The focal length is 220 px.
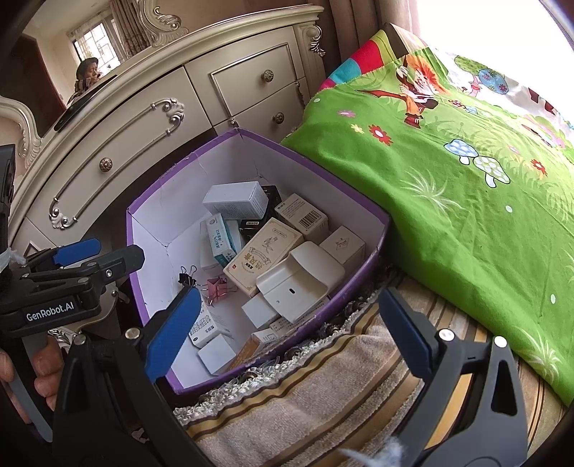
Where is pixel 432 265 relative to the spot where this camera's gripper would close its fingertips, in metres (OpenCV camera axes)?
(0.099, -0.007, 0.002)

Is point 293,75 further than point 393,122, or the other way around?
point 293,75

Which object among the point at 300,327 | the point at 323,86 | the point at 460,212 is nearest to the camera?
the point at 300,327

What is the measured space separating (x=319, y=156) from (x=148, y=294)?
0.830 feet

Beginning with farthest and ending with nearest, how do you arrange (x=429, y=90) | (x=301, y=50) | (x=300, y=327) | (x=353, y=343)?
1. (x=301, y=50)
2. (x=429, y=90)
3. (x=300, y=327)
4. (x=353, y=343)

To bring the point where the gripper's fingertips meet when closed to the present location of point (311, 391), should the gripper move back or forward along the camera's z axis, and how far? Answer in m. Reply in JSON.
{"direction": "back", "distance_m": 0.045}

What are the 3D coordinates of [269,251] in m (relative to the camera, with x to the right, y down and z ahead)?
(-0.025, 0.033, 0.260)

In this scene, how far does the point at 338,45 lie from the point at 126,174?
0.593 meters

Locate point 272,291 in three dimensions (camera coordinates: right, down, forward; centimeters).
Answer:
(-2.0, 7.5, 23.4)

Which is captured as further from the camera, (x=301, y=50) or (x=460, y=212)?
(x=301, y=50)

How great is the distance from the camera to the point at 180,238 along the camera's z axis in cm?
37.8

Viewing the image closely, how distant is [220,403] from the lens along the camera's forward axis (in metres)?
0.095

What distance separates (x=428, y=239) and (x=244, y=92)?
0.425 meters

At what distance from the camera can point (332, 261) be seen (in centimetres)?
23.9

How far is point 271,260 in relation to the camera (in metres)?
0.252

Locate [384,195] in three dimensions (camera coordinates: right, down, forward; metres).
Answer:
(0.077, -0.023, 0.169)

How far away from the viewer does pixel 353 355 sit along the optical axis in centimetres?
10.1

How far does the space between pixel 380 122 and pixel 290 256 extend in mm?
205

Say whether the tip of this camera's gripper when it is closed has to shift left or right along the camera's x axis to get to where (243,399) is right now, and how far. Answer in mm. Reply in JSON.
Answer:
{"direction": "left", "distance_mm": 28}

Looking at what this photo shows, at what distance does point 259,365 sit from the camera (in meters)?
0.136

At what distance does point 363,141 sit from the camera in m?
0.221

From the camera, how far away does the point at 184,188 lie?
0.353 metres

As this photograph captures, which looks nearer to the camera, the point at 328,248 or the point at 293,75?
the point at 328,248

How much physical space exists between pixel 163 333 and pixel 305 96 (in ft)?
1.937

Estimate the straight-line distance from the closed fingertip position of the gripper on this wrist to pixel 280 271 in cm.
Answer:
11.8

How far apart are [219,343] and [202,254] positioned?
0.137 meters

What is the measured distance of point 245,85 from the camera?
0.384 meters
